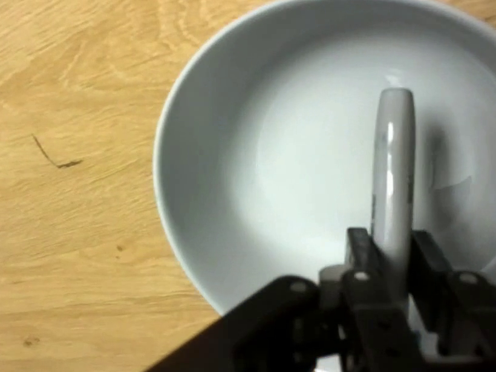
Prompt: Teleop here, how wide is the marker so I can set the jaws (mm)?
Response: around 14 mm

Prompt: Report the longest visible dimension of the marker. Report lengths in mm.
Response: around 61 mm

